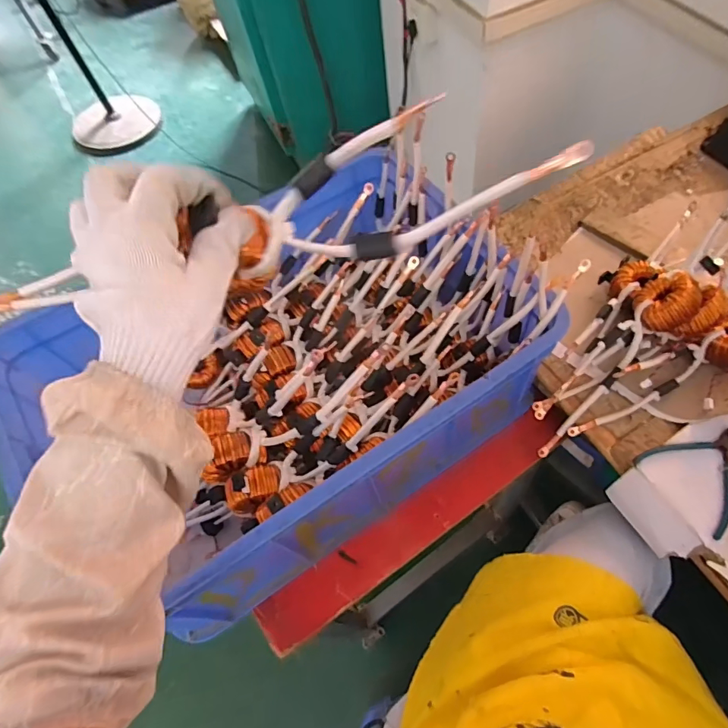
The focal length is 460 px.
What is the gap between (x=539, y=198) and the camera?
832 mm

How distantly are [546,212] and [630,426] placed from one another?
41.1 cm

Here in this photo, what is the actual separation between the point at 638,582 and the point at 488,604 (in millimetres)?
205

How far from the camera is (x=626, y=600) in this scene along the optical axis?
46.6cm

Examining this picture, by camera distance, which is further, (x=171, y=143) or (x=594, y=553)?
(x=171, y=143)

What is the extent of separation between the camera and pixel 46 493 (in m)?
0.274

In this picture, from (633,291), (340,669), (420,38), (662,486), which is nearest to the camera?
(662,486)

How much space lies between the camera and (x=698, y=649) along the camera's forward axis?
874 mm

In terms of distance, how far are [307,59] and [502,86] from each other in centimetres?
66.7

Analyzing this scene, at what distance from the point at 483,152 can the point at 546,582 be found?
1.210 m

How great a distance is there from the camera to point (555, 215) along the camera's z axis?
2.599ft

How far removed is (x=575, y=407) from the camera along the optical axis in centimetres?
61.0

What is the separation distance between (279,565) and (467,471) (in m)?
0.277

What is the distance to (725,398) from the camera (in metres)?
0.524

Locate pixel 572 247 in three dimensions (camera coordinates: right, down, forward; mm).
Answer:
(358, -192, 754)

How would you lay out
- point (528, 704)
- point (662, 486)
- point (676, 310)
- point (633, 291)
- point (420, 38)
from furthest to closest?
point (420, 38) > point (633, 291) > point (676, 310) > point (662, 486) > point (528, 704)

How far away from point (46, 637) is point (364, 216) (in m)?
0.695

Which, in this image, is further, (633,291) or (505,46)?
(505,46)

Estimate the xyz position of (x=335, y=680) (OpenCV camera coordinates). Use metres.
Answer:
(-0.061, 0.750, 1.006)

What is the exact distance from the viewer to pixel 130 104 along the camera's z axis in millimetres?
2266

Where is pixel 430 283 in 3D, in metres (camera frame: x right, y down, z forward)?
(0.096, -0.103, 0.624)

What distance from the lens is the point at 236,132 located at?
234.9 cm

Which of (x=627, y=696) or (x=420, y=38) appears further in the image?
(x=420, y=38)
